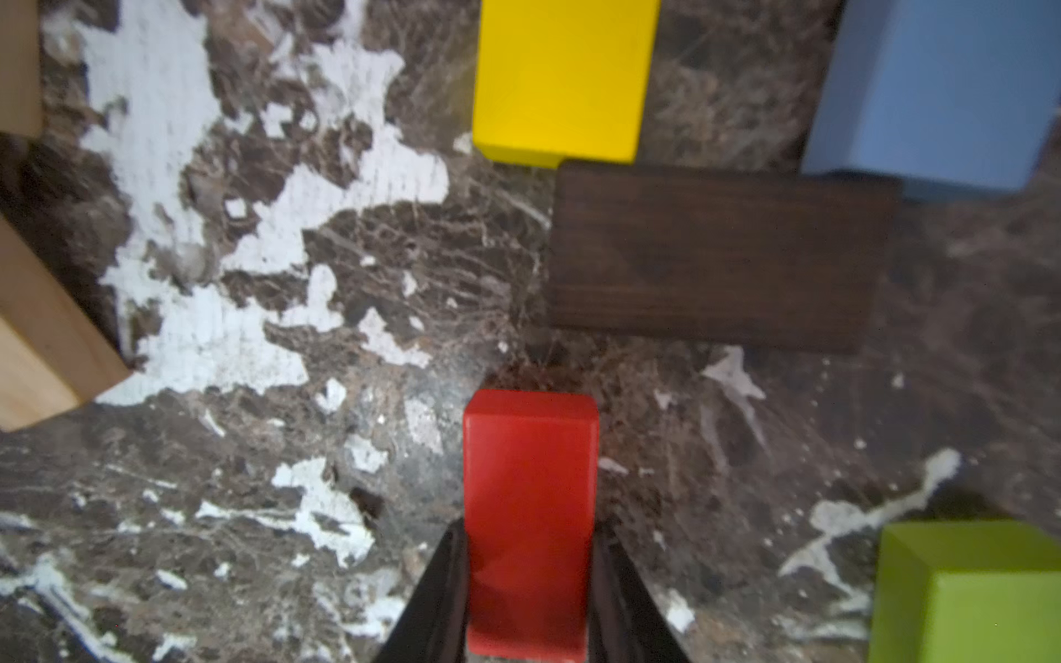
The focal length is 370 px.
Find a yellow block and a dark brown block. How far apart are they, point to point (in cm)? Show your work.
Yellow block: pixel (565, 53), depth ≈ 6.4 cm
Dark brown block: pixel (691, 254), depth ≈ 6.9 cm
Offset in the image plane ≈ 3.9 cm
Depth offset = 6.9 - 6.4 = 0.5 cm
Straight-line distance = sqrt(offset in the image plane^2 + depth offset^2) = sqrt(3.9^2 + 0.5^2) = 3.9 cm
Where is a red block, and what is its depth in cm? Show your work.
Position in the image: (528, 433)
Edges: (465, 522), (593, 528)
Size in the image = sqrt((593 - 465)^2 + (528 - 522)^2) = 128 px
True size ≈ 2.9 cm
Distance = focal length * true size / size in the image = 370 * 2.9 / 128 = 8.4 cm
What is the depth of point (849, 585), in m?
0.095
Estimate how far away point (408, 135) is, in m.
0.084
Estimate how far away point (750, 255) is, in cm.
6.8
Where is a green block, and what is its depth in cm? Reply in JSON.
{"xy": [967, 604], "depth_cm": 7.7}
